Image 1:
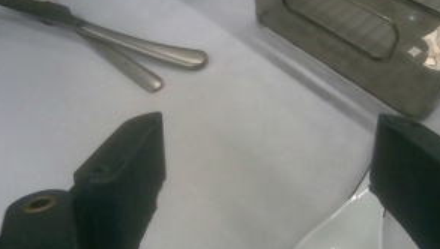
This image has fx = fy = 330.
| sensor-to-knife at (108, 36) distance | 10.3 inches |
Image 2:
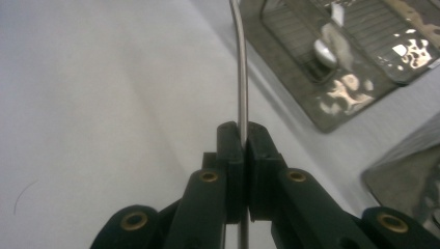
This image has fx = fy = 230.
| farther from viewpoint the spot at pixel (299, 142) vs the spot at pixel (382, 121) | the spot at pixel (382, 121) |
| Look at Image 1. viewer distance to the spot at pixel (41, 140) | 8.9 inches |
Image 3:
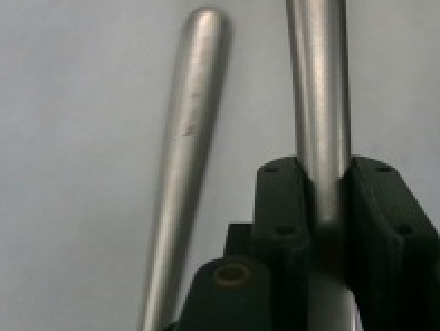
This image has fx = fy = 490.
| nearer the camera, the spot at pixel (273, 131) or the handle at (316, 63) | the handle at (316, 63) |
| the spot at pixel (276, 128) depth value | 5.6 inches |
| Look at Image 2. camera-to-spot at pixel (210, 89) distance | 7.7 inches |
